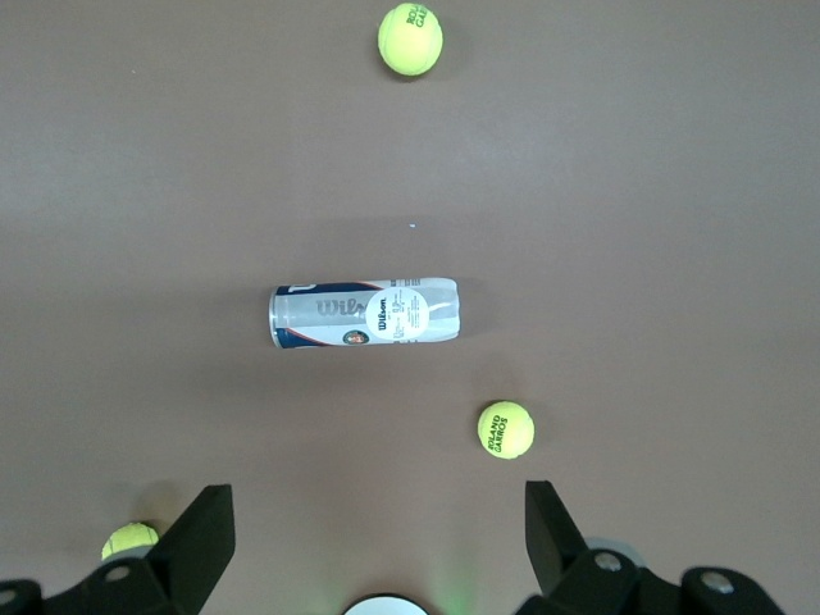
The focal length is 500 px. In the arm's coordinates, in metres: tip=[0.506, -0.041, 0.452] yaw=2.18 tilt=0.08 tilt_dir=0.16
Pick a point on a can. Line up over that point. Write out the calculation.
Can: at (408, 310)
Where the gripper would land: (411, 297)
Offset right in the image ≈ -0.004 m
Offset up in the image ≈ -0.013 m
Image right, in the arm's axes = (cos(yaw), sin(yaw)) = (cos(2.18), sin(2.18)) = (-0.572, 0.820)
Image up, in the arm's axes = (-sin(yaw), cos(yaw)) = (-0.820, -0.572)
Move = offset right × image right + offset up × image up = -0.004 × (-0.572, 0.820) + (-0.013) × (-0.820, -0.572) = (0.013, 0.004) m
New position = tip + move = (0.506, -0.041) + (0.013, 0.004) = (0.519, -0.037) m
Length of the move = √(0.013² + 0.004²) = 0.014 m
Lined up before moving (within 0.02 m)? 0.014 < 0.02, so yes
